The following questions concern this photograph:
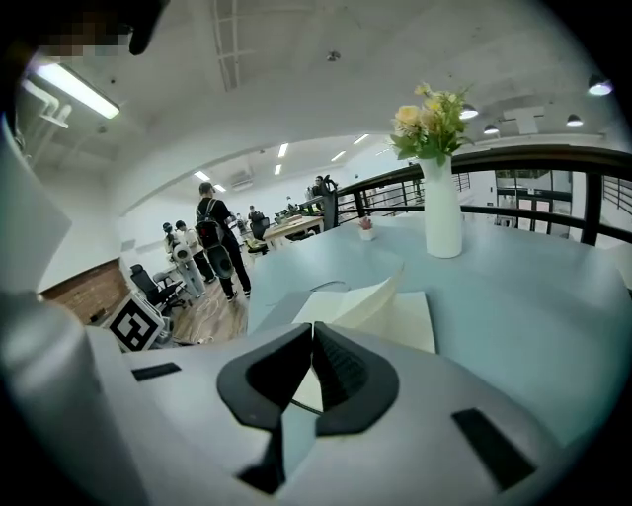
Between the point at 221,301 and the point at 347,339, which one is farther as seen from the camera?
the point at 221,301

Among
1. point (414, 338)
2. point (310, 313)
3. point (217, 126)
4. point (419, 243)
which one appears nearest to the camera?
point (414, 338)

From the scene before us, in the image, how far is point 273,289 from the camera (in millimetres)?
427

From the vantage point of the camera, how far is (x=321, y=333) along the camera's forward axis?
90 mm

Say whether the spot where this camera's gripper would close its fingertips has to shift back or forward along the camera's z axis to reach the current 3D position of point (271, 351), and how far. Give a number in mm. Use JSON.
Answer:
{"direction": "back", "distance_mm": 42}

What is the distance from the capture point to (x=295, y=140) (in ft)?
7.63

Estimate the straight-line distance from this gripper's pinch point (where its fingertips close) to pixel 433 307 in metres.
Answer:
0.22

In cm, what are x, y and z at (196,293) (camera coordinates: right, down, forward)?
(-278.7, 101.5, 284.0)

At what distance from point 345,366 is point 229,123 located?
3148mm

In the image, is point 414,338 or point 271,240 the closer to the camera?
point 414,338

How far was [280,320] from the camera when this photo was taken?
0.945 feet

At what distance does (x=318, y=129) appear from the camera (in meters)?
2.36

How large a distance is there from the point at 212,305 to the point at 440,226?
3.02 m

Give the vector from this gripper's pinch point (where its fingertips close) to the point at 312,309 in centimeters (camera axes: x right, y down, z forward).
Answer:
(-0.1, 7.2, 18.9)

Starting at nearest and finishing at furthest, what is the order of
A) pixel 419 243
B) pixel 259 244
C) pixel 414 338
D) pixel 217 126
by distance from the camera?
1. pixel 414 338
2. pixel 419 243
3. pixel 217 126
4. pixel 259 244

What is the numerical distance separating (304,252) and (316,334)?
1.881ft

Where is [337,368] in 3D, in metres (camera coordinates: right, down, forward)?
(0.012, 0.070, 0.074)

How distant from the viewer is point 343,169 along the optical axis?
4759 mm

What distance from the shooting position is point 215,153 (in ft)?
6.41

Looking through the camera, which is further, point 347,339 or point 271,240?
point 271,240

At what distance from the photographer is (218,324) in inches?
65.97

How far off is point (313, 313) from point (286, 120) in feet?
10.03

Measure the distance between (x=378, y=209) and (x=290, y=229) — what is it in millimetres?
1102

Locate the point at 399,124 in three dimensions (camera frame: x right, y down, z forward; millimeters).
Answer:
(159, -239, 214)

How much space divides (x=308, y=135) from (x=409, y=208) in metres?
2.48

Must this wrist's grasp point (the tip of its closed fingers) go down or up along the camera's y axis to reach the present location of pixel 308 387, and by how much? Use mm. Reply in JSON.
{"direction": "down", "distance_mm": 122}

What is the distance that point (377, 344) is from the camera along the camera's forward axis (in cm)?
7.3
